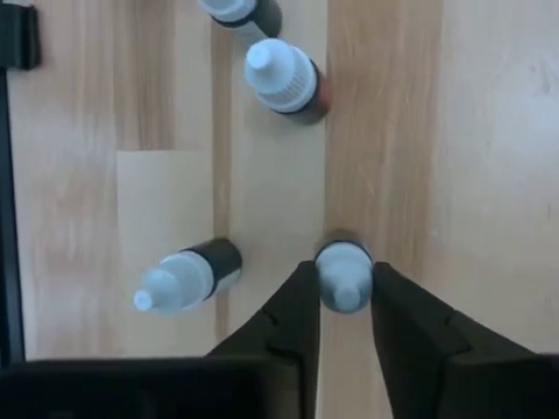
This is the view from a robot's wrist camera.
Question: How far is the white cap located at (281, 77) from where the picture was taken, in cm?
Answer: I'd say 10cm.

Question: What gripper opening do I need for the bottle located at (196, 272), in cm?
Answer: Around 2cm across.

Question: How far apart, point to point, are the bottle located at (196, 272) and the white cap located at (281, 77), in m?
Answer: approx 0.06m

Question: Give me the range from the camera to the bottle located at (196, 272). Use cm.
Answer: About 12cm from the camera.

